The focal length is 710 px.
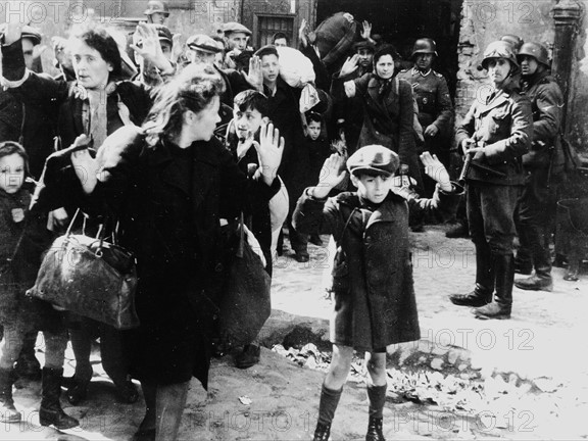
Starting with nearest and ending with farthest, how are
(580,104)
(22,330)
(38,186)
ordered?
1. (38,186)
2. (22,330)
3. (580,104)

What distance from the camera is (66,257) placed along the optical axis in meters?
3.66

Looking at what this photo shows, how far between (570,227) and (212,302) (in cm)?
512

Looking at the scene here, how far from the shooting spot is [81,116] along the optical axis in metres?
4.35

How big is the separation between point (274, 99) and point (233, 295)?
3485 mm

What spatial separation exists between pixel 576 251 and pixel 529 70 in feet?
6.38

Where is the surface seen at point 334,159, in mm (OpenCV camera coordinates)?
(217, -327, 3837)

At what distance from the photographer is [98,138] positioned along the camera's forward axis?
4282 mm

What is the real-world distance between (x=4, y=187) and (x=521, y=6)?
680cm

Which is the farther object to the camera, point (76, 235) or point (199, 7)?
point (199, 7)

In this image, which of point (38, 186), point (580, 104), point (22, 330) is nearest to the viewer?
point (38, 186)

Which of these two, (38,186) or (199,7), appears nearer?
(38,186)

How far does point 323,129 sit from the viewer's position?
7.37 meters

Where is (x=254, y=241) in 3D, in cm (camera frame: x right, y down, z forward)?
(-22, 12, 392)

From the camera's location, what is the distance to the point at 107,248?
3631mm

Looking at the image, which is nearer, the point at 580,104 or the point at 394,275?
the point at 394,275

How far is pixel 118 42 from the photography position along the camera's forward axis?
5059mm

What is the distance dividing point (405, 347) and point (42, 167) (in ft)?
9.93

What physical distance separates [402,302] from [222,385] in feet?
5.09

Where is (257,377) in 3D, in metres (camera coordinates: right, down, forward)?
(-0.26, 1.11, 5.02)

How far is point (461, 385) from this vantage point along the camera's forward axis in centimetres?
528

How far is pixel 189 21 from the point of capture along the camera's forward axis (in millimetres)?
9578

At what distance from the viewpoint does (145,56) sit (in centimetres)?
468
